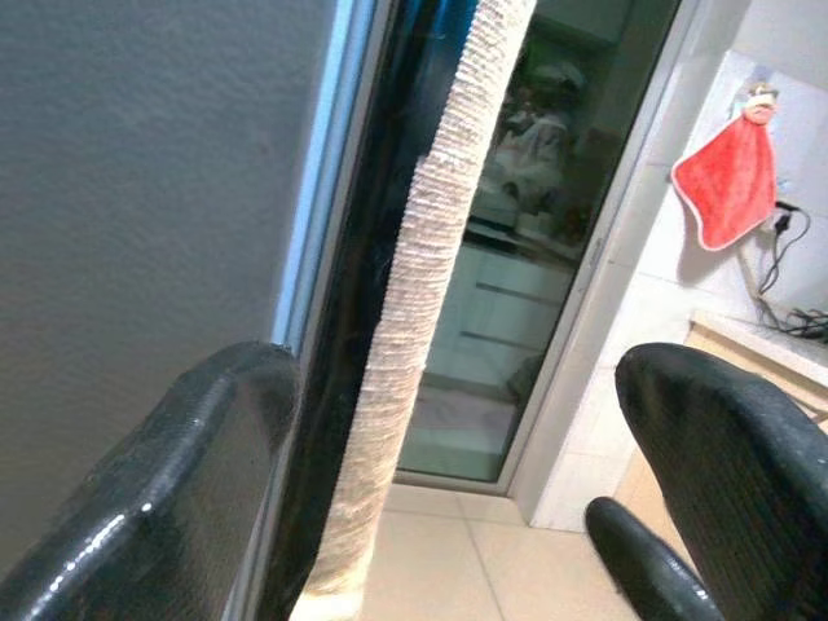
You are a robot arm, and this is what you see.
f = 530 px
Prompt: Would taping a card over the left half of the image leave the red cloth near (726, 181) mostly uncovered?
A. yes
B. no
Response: A

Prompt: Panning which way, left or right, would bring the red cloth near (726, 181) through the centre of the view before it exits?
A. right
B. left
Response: A

